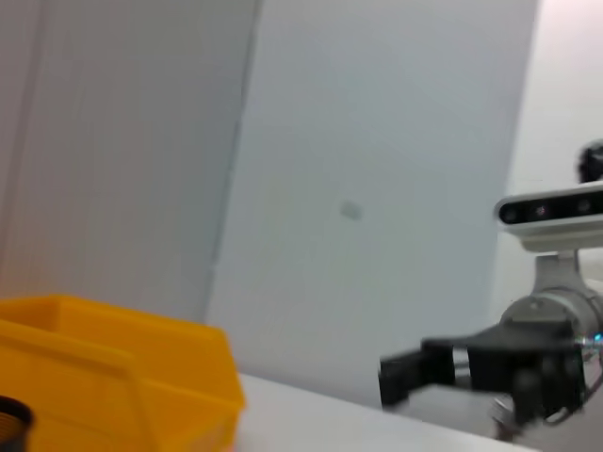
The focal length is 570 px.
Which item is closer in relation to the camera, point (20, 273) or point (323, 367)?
point (20, 273)

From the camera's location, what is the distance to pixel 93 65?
577 mm

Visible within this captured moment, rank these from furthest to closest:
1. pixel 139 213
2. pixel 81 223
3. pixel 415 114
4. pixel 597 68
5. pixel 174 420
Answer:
pixel 597 68 > pixel 415 114 > pixel 139 213 > pixel 81 223 > pixel 174 420

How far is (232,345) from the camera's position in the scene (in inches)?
34.14

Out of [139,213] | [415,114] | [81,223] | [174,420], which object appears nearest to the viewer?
[174,420]

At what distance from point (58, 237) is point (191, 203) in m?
0.248

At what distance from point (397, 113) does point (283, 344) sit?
37.1 centimetres

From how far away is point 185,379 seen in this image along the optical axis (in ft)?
1.716

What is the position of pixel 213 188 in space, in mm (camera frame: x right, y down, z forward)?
(-121, -59, 846)

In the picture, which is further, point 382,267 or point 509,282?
point 509,282

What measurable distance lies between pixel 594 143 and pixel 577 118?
1.609 feet

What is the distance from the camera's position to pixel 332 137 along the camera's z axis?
2.754 ft

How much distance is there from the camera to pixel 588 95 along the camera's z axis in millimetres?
2252

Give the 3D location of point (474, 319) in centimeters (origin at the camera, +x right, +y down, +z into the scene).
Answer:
(23.7, 12.1, 76.7)

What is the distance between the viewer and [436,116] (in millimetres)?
794

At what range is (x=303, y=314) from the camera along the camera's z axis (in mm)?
836

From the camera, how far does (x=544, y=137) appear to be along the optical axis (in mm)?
2294

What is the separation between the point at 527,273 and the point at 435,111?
5.756 ft

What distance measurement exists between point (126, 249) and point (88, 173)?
0.381 feet

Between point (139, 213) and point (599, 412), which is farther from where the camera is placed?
point (599, 412)

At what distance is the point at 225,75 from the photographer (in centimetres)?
83.0

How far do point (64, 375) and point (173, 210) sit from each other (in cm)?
36.5

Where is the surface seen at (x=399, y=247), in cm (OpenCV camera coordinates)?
(14.4, 2.6, 80.0)
